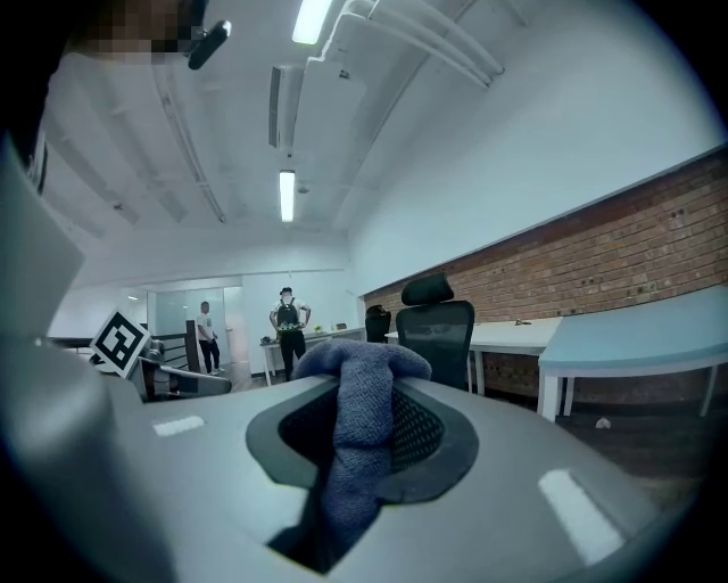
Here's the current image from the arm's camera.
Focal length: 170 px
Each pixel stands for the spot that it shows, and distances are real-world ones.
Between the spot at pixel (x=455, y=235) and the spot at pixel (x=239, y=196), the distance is 3.61 meters.
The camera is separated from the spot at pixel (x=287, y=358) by 2.39 meters.
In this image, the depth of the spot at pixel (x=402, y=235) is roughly 2.23 meters.
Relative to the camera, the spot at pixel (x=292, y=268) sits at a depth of 3.52 meters.
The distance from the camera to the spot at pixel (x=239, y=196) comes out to 2.54 meters.
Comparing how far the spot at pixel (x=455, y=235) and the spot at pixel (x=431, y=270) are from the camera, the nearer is the spot at pixel (x=455, y=235).
